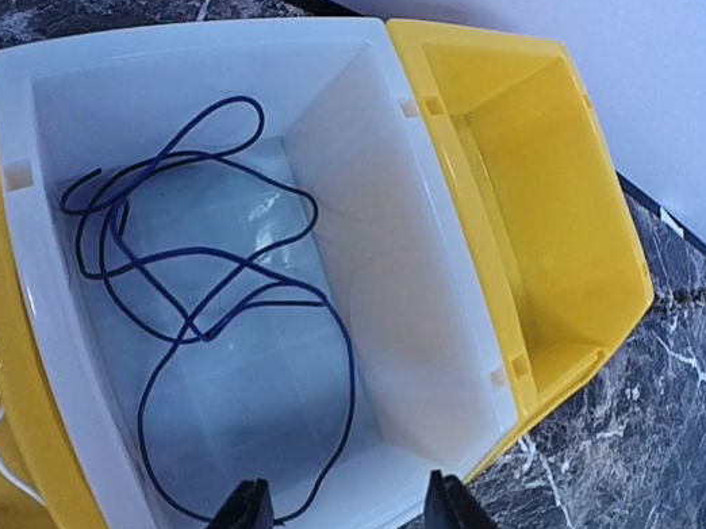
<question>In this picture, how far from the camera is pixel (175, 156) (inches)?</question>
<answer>6.5 in</answer>
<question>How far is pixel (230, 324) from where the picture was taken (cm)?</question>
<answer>17.7 cm</answer>
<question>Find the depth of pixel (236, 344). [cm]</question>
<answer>17.6 cm</answer>
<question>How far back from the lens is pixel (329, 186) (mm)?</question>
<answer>178 mm</answer>
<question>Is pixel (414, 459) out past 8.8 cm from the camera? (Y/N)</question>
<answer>Y</answer>
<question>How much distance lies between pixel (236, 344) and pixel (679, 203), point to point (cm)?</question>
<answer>48.4 cm</answer>
